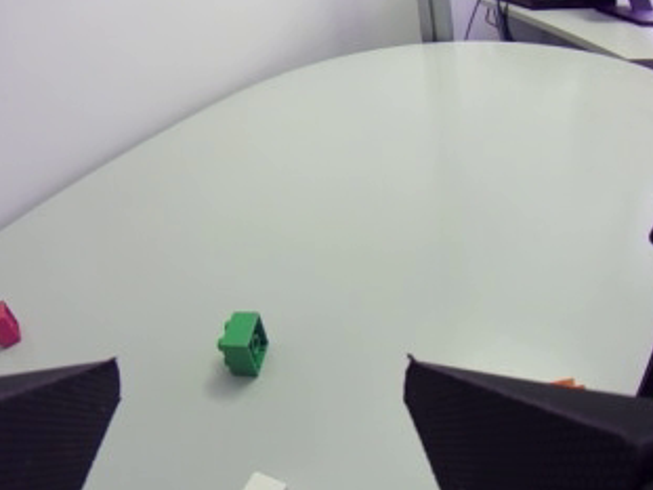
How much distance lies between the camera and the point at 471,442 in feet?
0.272

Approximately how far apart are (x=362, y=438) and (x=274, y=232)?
0.765ft

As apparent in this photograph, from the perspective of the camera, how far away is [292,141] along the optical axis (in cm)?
60.7

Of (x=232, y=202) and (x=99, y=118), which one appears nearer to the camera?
(x=232, y=202)

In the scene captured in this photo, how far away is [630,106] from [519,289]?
452 millimetres

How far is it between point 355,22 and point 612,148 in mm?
766

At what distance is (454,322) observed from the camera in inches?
12.78

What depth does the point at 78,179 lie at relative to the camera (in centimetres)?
66.3

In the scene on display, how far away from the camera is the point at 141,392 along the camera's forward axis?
309mm

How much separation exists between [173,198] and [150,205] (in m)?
0.029

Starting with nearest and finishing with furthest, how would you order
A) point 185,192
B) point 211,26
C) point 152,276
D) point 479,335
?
point 479,335 → point 152,276 → point 185,192 → point 211,26

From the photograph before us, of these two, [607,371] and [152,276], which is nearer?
[607,371]

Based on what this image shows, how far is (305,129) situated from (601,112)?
42.0cm

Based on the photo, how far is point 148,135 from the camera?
0.741 m

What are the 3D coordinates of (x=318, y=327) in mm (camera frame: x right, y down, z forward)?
(-5, 59, 341)

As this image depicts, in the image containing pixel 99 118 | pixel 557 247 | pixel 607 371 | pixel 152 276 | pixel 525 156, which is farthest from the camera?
pixel 99 118

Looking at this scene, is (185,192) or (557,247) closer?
(557,247)

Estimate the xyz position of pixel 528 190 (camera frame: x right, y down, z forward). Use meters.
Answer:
(0.202, -0.053, 0.444)

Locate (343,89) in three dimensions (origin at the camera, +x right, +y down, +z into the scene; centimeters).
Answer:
(3.2, -25.1, 74.8)

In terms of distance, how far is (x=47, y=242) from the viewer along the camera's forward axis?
503mm

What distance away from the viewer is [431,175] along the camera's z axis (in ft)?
1.606

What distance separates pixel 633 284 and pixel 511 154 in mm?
227

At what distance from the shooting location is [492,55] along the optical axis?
816 mm
